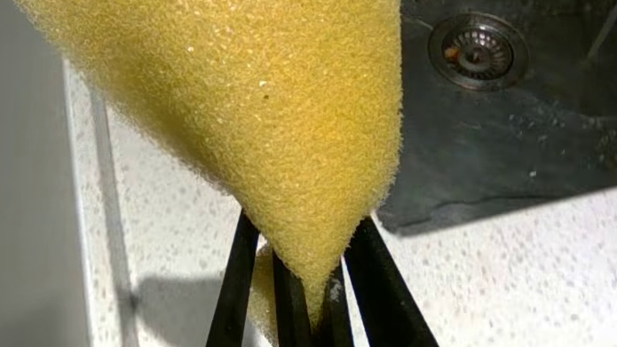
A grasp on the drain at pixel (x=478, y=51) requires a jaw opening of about 12 centimetres.
